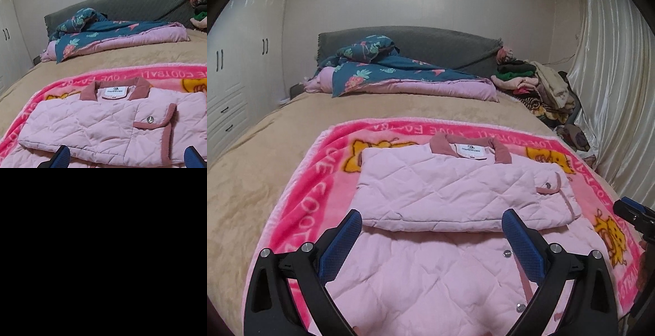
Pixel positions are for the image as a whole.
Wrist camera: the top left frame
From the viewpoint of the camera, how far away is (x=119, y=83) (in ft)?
1.75

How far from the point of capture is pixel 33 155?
1.065 ft

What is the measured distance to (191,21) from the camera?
1513mm

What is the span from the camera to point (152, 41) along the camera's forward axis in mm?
1106

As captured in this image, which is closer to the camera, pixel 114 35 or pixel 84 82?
pixel 84 82

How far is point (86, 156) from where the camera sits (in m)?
0.26

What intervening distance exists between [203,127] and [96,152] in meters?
0.22

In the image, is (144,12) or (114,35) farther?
(144,12)

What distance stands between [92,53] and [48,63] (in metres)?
0.59

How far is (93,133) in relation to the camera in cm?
28.3

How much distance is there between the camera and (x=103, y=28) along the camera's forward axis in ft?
4.53

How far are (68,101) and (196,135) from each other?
13.92 inches

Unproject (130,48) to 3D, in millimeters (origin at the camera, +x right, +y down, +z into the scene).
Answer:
(207, -283, 1120)

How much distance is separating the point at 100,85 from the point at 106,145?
32.0 cm

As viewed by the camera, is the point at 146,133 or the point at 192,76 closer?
the point at 146,133

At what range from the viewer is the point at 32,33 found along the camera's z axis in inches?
97.71

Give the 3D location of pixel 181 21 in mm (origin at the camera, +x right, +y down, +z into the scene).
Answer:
(972, -874, 1592)
